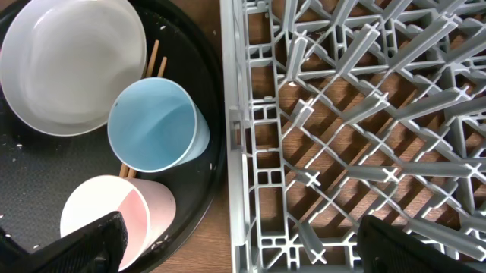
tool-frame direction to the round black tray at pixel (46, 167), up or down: Down.
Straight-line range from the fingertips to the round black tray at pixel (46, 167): 0.313 m.
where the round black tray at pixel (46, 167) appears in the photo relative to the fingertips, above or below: Above.
